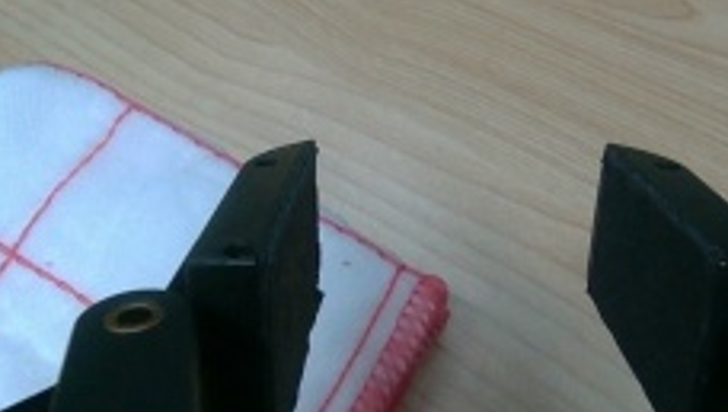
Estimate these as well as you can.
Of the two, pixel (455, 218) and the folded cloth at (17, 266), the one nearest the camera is the folded cloth at (17, 266).
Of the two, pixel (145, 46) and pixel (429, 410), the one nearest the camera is pixel (429, 410).
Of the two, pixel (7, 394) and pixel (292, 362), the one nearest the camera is pixel (292, 362).
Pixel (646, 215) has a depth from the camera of 88 mm.
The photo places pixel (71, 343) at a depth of 68 mm.
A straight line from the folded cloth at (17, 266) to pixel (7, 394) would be 29 mm long.
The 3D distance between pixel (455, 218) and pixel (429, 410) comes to 52 mm.
